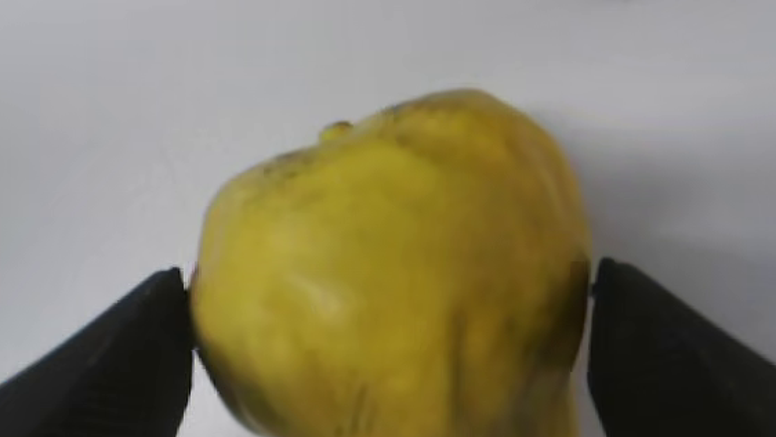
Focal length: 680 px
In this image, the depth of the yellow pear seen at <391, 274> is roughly 9 centimetres.
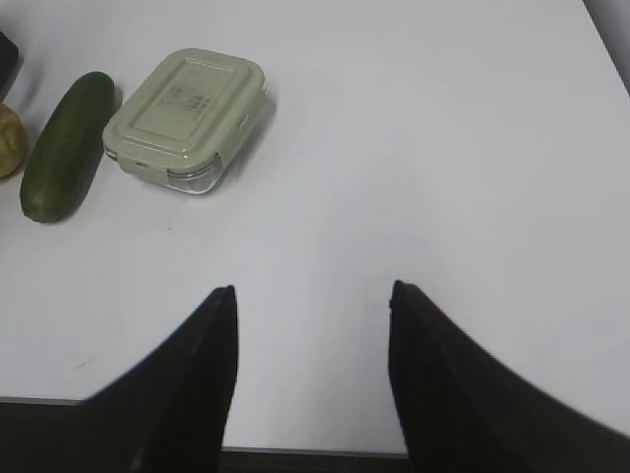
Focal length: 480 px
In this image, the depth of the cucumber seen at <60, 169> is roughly 41 centimetres.
